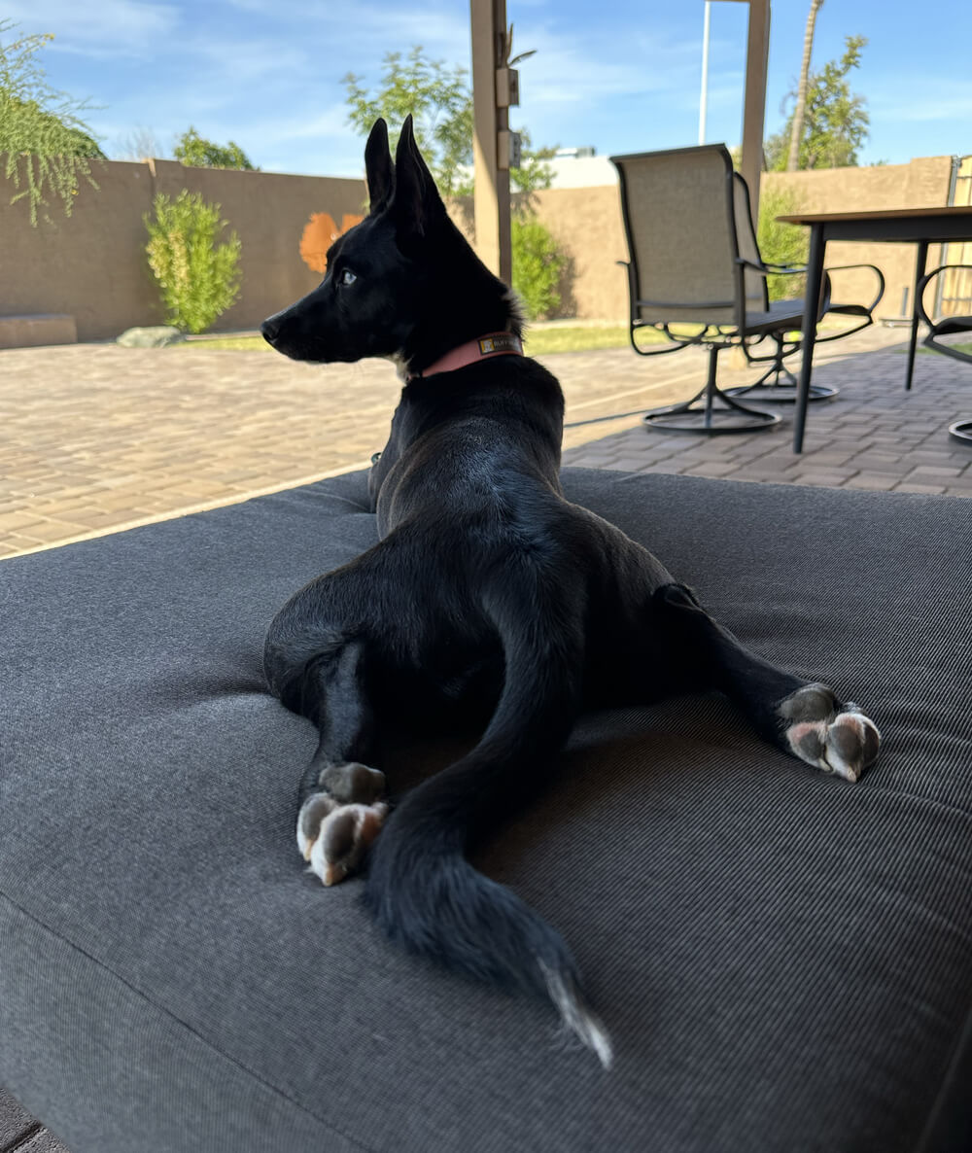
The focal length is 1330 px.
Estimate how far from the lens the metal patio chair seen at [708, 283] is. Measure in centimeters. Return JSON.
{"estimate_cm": 441}

